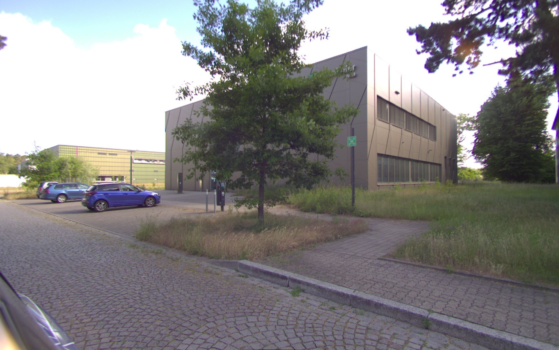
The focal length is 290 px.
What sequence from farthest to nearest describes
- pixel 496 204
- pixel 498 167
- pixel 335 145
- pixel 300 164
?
pixel 498 167 → pixel 496 204 → pixel 300 164 → pixel 335 145

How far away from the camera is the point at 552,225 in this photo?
726 centimetres

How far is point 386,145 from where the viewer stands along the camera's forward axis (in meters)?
21.6

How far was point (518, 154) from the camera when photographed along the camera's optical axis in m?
39.8

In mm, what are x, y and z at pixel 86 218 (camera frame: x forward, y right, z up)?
(12997, -8460, -1934)

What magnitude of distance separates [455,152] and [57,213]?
44.5 m

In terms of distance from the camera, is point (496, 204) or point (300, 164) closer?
point (300, 164)

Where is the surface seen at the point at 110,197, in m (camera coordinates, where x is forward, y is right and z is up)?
(15.63, -8.84, -1.19)

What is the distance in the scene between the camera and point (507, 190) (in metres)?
23.2

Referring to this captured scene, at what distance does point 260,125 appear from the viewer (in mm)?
7296

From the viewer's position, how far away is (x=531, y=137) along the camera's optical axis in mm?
38439

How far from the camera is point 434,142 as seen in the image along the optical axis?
106ft

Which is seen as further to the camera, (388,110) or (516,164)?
(516,164)

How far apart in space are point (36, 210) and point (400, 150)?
2559 centimetres

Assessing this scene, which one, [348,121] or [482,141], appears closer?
[348,121]

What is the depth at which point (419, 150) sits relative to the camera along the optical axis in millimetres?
27850

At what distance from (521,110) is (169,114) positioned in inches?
1833

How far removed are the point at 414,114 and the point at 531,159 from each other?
2576 centimetres

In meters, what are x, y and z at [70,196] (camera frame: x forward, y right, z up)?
(22.23, -15.64, -1.64)

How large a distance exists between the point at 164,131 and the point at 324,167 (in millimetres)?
32975

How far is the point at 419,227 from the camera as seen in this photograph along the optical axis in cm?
862

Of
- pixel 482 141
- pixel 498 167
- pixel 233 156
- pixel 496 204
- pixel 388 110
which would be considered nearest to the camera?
pixel 233 156

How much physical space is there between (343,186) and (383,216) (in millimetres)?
7409
